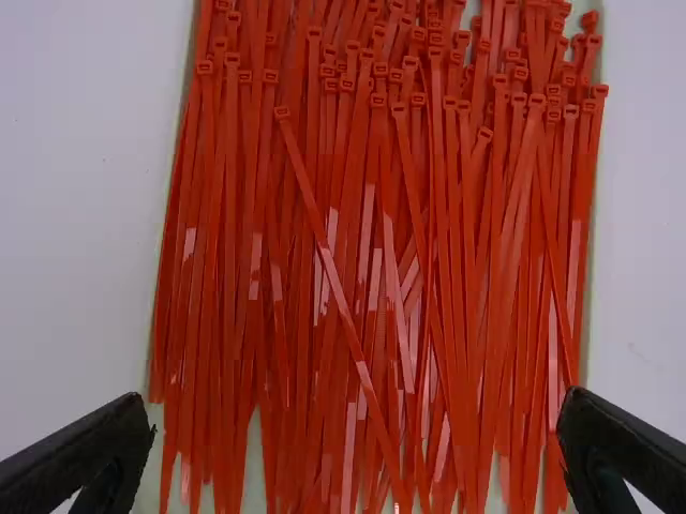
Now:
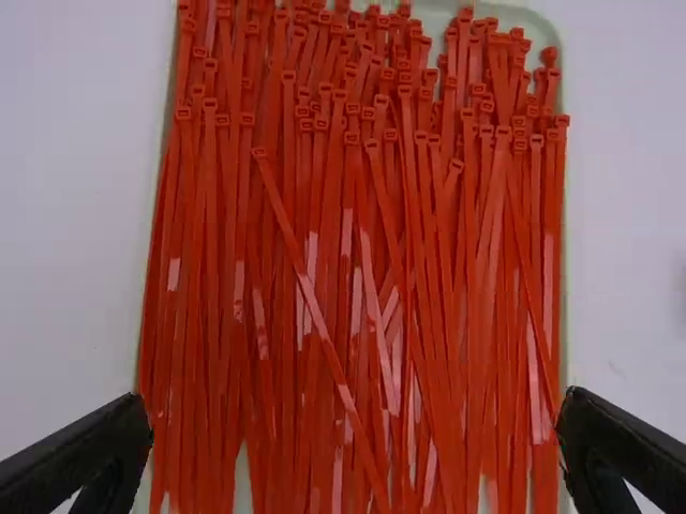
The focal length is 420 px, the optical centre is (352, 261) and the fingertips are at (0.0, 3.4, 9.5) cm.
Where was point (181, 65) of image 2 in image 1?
[203, 17]
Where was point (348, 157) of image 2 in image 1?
[374, 122]
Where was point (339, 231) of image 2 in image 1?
[361, 200]
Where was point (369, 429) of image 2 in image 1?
[383, 404]
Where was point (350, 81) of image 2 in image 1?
[378, 41]
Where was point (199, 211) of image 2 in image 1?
[218, 175]
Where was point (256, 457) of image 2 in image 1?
[269, 424]
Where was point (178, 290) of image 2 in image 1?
[194, 259]
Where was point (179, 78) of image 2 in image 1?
[201, 31]
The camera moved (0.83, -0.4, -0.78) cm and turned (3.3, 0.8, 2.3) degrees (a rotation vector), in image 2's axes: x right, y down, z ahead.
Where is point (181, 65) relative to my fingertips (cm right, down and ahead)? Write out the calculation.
Same point in image 1: (203, 17)
Lens distortion: small, but the parallax is too slight for a reliable depth
Depth by eye ~ 25.3 cm
Right of the camera = (x - centre x) * depth / focal length = (181 - 352) * 25.3 / 420 = -10.3 cm
Down from the camera = (y - centre y) * depth / focal length = (65 - 261) * 25.3 / 420 = -11.8 cm
From the fingertips = (right, down, depth) - fingertips = (-10.3, -11.8, 25.3) - (0.0, 3.4, 9.5) = (-10.3, -15.2, 15.8) cm
Between the fingers? no
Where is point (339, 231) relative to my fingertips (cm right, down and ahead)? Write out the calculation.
Same point in image 1: (361, 200)
Lens distortion: small
With the camera's turn undone = (361, 200) rotated by (-3.3, -0.8, -2.3) degrees = (353, 224)
Parallax in x = 353 - 339 = 14 px
Pixels from centre = 353 - 352 = 1 px
Depth = (focal length * move right - pixels from centre * move ahead) / parallax = (420 * 0.83 - 1 * (-0.78)) / 14 = (348.6 - (-0.78)) / 14 = 349.38 / 14 = 25.0 cm
Right of the camera = (x - centre x) * depth / focal length = (339 - 352) * 25.0 / 420 = -0.8 cm
Down from the camera = (y - centre y) * depth / focal length = (231 - 261) * 25.0 / 420 = -1.8 cm
From the fingertips = (right, down, depth) - fingertips = (-0.8, -1.8, 25.0) - (0.0, 3.4, 9.5) = (-0.8, -5.2, 15.5) cm
Between the fingers? no
